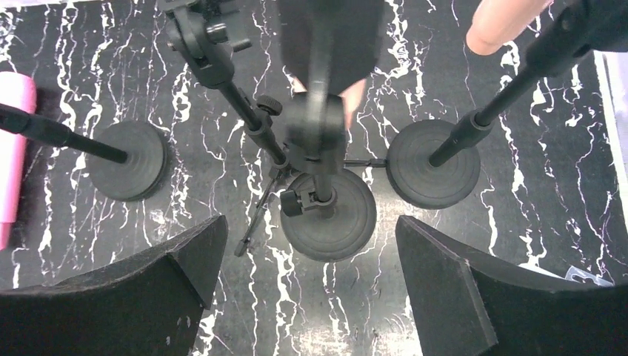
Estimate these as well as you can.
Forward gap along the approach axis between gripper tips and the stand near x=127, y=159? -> roughly 8.2 inches
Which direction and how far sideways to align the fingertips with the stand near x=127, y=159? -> left by 9.3 inches
